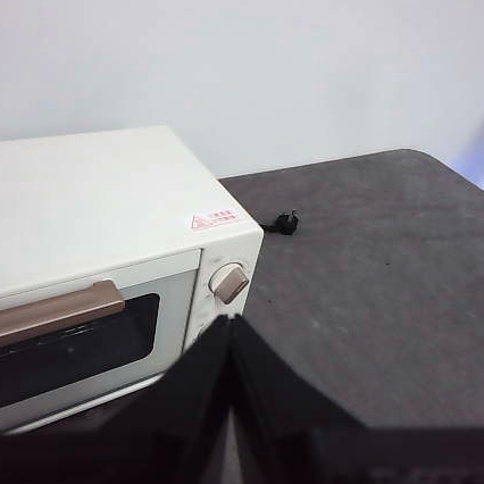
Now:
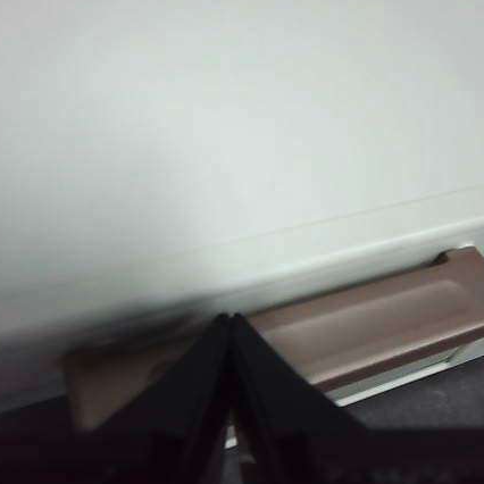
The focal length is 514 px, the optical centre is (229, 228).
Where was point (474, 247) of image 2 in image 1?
[110, 280]
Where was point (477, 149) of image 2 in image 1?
[118, 238]
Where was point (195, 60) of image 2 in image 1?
out of view
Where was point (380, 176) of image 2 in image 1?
[66, 253]
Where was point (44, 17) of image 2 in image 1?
out of view
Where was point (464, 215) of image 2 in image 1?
[100, 265]
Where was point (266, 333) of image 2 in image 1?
[4, 317]
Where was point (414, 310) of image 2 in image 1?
[74, 305]
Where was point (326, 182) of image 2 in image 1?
[40, 257]
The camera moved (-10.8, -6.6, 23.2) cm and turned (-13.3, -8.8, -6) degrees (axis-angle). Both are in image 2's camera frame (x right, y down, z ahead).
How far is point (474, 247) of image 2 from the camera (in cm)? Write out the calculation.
Match in image 1: (110, 280)
Lens distortion: small
With the camera's turn undone = (110, 280) rotated by (13.3, 8.8, 6) degrees = (192, 152)
Disparity in x = 192 - 474 = -282 px
Pixels from centre = 192 - 229 = -37 px
Depth = (focal length * move right - pixels from centre * move ahead) / disparity = (514 * (-10.8) - (-37) * 23.2) / (-282) = (-5551.2 - (-858.4)) / (-282) = -4692.8 / (-282) = 16.6 cm
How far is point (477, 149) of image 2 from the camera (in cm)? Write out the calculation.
Match in image 1: (118, 238)
Lens distortion: small
With the camera's turn undone = (118, 238) rotated by (13.3, 8.8, 6) degrees = (203, 110)
Disparity in x = 203 - 477 = -274 px
Pixels from centre = 203 - 229 = -26 px
Depth = (focal length * move right - pixels from centre * move ahead) / disparity = (514 * (-10.8) - (-26) * 23.2) / (-274) = (-5551.2 - (-603.2)) / (-274) = -4948 / (-274) = 18.1 cm
